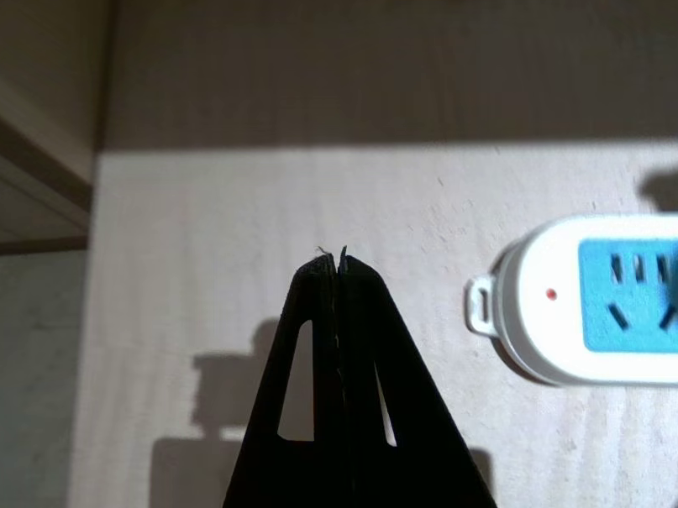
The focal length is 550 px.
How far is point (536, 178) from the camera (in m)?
0.202
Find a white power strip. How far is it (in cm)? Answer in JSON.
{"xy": [656, 300], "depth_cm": 16.6}
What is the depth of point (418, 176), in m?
0.208
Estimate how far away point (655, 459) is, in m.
0.182
